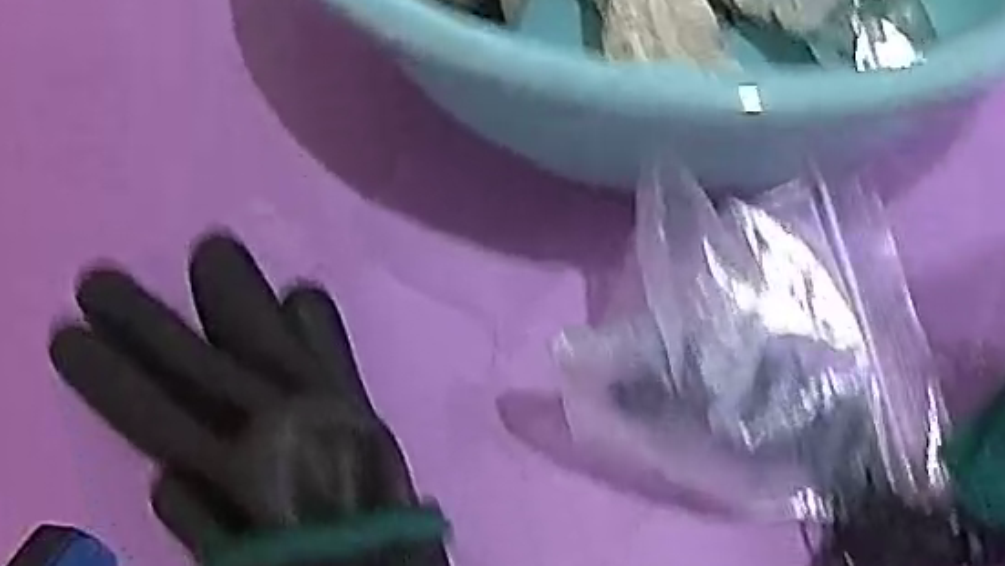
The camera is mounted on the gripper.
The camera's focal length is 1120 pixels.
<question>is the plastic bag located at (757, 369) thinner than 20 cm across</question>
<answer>yes</answer>
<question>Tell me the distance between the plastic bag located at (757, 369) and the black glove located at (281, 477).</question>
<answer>11.2 cm</answer>
